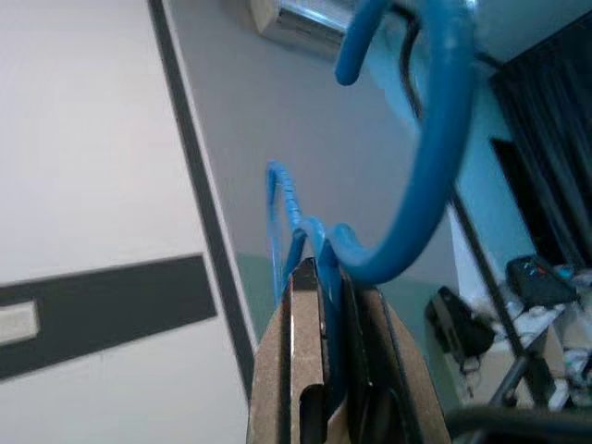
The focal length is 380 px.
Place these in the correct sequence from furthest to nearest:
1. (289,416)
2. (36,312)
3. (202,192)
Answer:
1. (202,192)
2. (36,312)
3. (289,416)

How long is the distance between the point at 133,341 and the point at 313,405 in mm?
875

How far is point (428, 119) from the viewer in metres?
0.062

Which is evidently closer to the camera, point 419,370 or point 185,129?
point 419,370

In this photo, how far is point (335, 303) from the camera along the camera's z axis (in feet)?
0.279

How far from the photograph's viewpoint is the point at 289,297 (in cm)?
8.3

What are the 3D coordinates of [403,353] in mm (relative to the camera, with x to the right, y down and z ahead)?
(21, 26, 72)

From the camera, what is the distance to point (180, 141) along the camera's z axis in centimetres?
108.1

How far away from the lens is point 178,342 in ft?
2.870

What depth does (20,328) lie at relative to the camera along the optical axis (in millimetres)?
730

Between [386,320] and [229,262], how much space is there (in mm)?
997

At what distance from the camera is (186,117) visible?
1117 millimetres

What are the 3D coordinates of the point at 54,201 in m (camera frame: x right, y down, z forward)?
(-0.539, -0.037, 0.829)

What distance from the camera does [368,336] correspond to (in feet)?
0.244

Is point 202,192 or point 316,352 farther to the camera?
point 202,192

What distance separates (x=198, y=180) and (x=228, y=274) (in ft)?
0.916

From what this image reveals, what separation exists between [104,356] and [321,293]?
86.4cm

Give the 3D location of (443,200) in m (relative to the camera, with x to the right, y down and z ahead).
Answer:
(0.026, -0.003, 0.066)

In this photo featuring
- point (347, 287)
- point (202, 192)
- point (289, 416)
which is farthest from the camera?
point (202, 192)

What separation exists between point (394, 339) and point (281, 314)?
24 millimetres

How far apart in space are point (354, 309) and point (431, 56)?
5.0 cm

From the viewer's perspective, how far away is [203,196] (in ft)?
3.486

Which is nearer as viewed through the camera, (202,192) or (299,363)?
(299,363)
